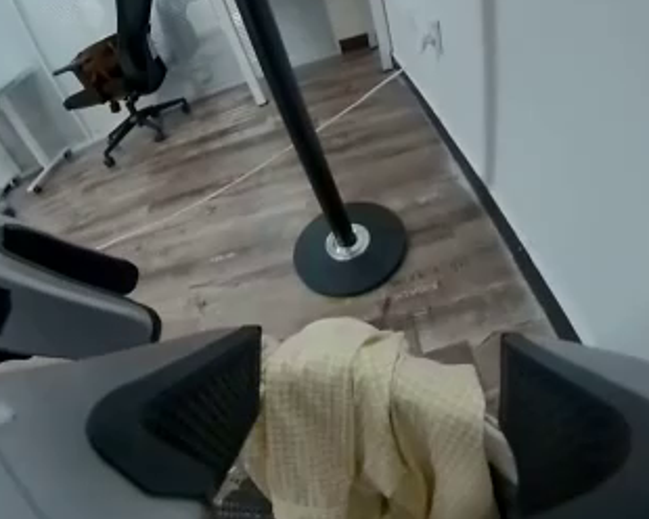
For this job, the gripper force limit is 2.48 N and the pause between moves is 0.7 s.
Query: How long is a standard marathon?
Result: A standard marathon is about 42.2 kilometres long.
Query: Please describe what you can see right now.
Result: I see a pale yellow textured cloth between my gripper's jaws, with a black pole on a round base, a wood-look floor, white walls and an office chair beyond it.
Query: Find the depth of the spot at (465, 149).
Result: 74.5 cm
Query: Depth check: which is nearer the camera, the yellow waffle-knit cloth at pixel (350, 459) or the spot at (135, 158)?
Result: the yellow waffle-knit cloth at pixel (350, 459)
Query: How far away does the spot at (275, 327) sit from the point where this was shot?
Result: 74.7 cm
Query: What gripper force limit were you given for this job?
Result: The gripper force limit is 2.48 N.
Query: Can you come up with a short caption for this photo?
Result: A gripper holds a pale yellow cloth above a wood-look floor in an office.
